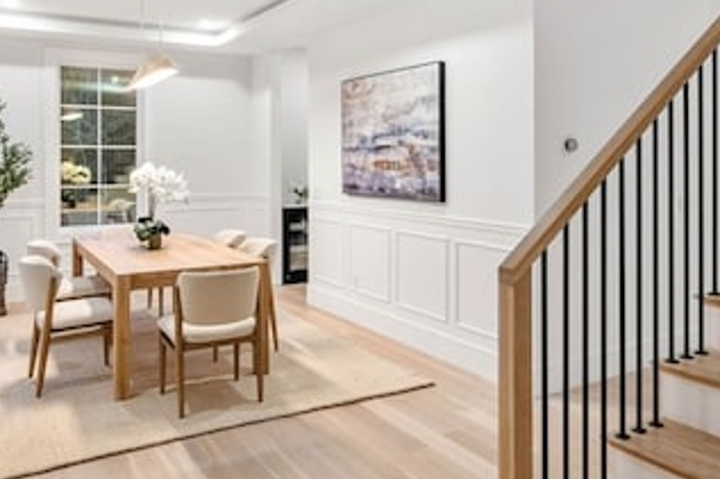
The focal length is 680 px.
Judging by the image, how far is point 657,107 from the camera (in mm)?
2056

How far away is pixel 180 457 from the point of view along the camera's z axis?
328cm

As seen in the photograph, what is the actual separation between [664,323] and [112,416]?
3.30m

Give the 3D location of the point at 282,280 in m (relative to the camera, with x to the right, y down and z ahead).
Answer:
(-0.80, 0.41, 7.53)

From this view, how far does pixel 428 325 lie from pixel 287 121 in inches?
144

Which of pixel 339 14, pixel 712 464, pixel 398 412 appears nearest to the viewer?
pixel 712 464

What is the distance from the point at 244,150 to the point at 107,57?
1.68m

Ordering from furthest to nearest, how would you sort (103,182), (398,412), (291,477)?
(103,182) → (398,412) → (291,477)

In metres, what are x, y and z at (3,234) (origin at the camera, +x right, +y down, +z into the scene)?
(-3.30, -0.08, 6.80)

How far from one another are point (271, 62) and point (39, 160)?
2458mm

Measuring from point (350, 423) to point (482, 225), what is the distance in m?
1.42

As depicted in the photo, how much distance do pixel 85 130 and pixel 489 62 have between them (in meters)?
4.67

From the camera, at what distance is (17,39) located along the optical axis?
6.63 metres

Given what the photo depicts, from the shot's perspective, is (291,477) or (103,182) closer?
(291,477)

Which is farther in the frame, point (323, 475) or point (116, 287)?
point (116, 287)

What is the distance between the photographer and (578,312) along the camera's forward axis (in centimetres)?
399

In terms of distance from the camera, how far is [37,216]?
22.7 feet

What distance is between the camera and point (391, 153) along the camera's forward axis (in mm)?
4964

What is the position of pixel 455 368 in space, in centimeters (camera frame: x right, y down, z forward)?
(62, 81, 440)

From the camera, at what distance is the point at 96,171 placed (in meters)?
7.17

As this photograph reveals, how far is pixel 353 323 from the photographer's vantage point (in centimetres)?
558

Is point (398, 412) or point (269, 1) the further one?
point (269, 1)

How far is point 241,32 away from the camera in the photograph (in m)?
6.39
